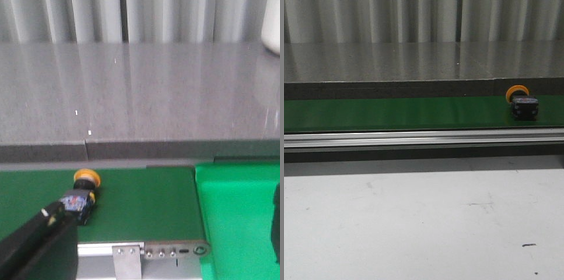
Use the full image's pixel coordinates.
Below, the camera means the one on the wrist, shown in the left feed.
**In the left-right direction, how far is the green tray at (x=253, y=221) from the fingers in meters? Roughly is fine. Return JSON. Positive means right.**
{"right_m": 0.14}

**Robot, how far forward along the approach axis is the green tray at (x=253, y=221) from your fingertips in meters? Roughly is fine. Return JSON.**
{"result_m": 0.35}

